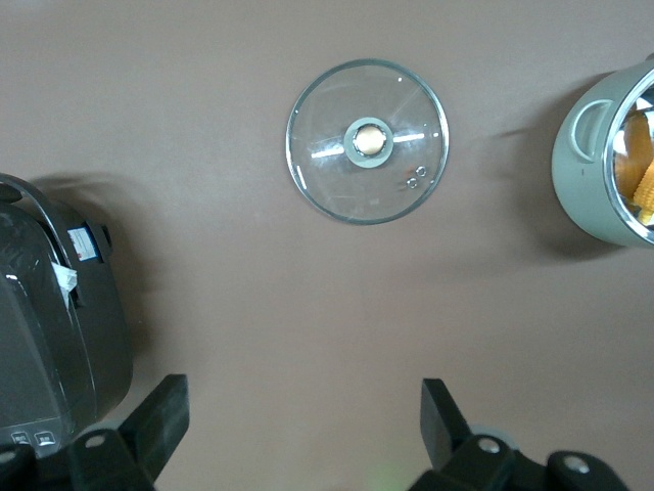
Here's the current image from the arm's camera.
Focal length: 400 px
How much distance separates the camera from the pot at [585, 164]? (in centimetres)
I'd say 48.6cm.

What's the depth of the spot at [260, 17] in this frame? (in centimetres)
57.0cm.

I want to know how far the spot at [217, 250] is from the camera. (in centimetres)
It's roughly 62.5cm from the lens.

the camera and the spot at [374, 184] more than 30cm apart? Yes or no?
Yes

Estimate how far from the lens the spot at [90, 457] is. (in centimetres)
It's 9.7cm away.

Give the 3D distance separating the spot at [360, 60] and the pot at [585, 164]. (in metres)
Best guess: 0.332m.

